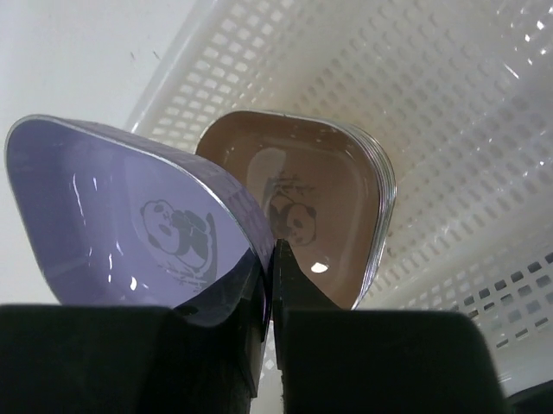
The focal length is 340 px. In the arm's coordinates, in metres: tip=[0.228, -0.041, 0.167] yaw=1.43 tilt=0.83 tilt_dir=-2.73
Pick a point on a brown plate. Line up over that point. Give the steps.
Brown plate: pixel (320, 207)
Where the gripper would land: (350, 207)
Gap right in the image ≈ -0.023 m
Gap up in the image ≈ -0.002 m
Image right, in the arm's axes = (cos(yaw), sin(yaw)) = (cos(1.43), sin(1.43)) = (0.140, 0.990)
Image up, in the arm's axes = (-sin(yaw), cos(yaw)) = (-0.990, 0.140)
Move = gap right × image right + gap up × image up = -0.023 × (0.140, 0.990) + (-0.002) × (-0.990, 0.140) = (-0.001, -0.023) m
Target = tip + move = (0.228, -0.041) + (-0.001, -0.023) = (0.227, -0.064) m
Length of the move = √((-0.001)² + (-0.023)²) = 0.023 m
Lined up before moving (within 0.02 m)? 0.023 ≥ 0.02, so no
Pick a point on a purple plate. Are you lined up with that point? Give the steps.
Purple plate: pixel (112, 216)
Where the gripper would land: (350, 207)
Gap right in the image ≈ -0.099 m
Gap up in the image ≈ 0.005 m, after correcting for the viewing angle (in raw pixels, the point is below the landing spot)
Image right, in the arm's axes = (cos(yaw), sin(yaw)) = (cos(1.43), sin(1.43)) = (0.140, 0.990)
Image up, in the arm's axes = (-sin(yaw), cos(yaw)) = (-0.990, 0.140)
Move = gap right × image right + gap up × image up = -0.099 × (0.140, 0.990) + 0.005 × (-0.990, 0.140) = (-0.019, -0.097) m
Target = tip + move = (0.228, -0.041) + (-0.019, -0.097) = (0.209, -0.138) m
Length of the move = √((-0.019)² + (-0.097)²) = 0.099 m
Lined up (within 0.02 m)? 0.099 ≥ 0.02, so no
